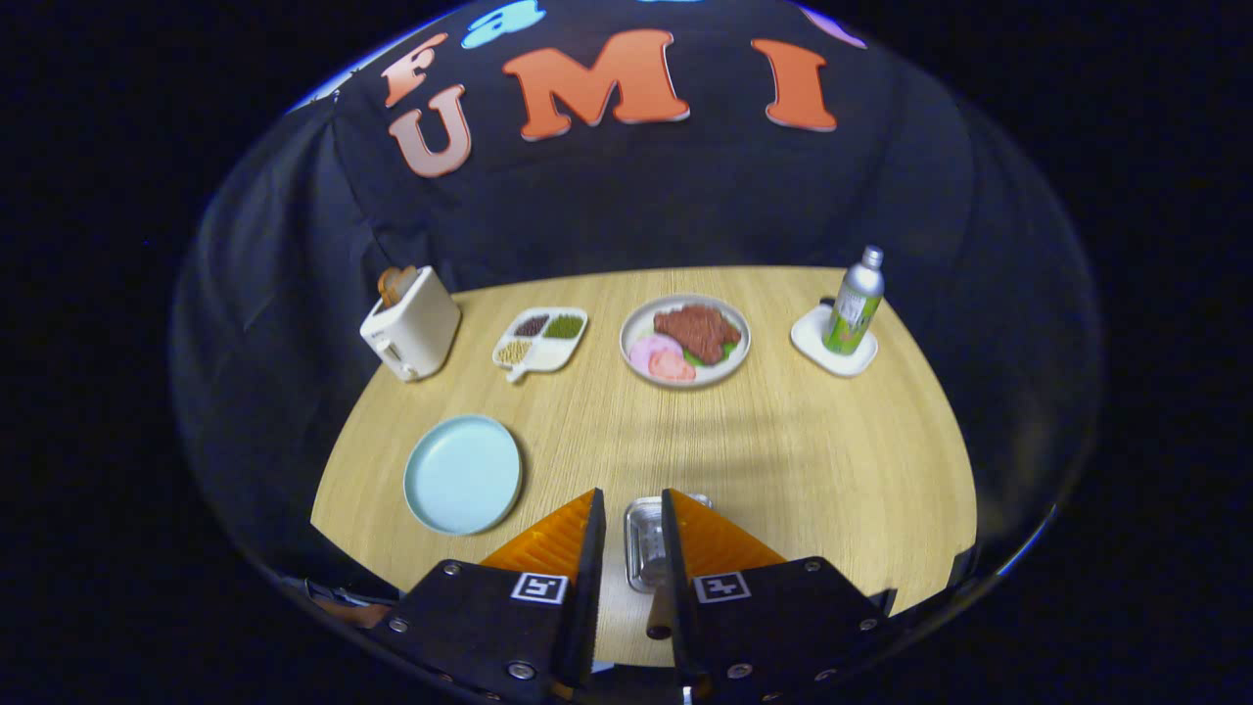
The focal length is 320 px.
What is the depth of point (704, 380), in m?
0.417
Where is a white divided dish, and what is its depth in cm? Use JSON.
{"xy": [540, 340], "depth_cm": 55.3}
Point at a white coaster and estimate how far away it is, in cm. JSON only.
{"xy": [817, 343], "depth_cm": 45.3}
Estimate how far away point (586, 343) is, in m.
0.548
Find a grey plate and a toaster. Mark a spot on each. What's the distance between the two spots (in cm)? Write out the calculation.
Grey plate: pixel (685, 340), depth ≈ 47.5 cm
Toaster: pixel (411, 324), depth ≈ 47.7 cm
Offset in the image plane ≈ 48.2 cm
Depth offset = 47.7 - 47.5 = 0.2 cm
Distance = √(offset in the image plane² + depth offset²) = √(48.2² + 0.2²) = 48.2 cm
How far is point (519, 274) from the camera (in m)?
0.868
